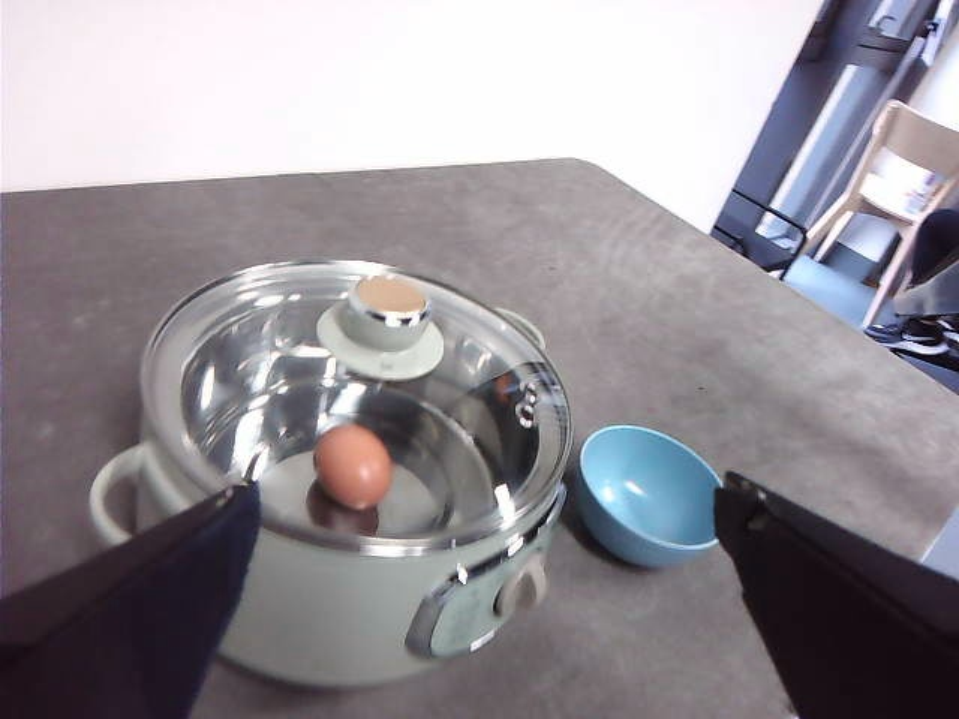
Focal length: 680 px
**Question:** In which lateral direction, left or right, does the blue bowl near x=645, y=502 sit relative to the gripper?
**Answer:** Right, that's it.

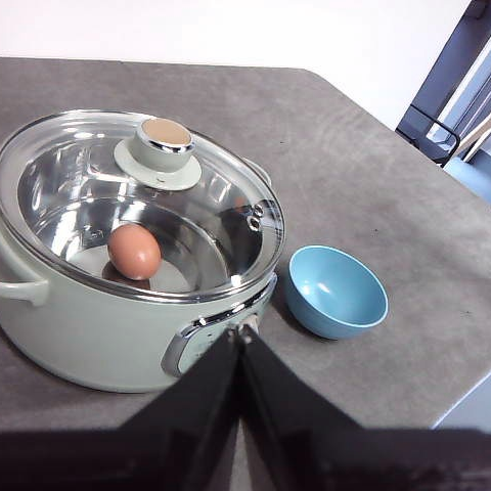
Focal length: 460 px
**Question:** In which lateral direction, left or right, does the egg sit relative to the gripper?
**Answer:** Left, that's it.

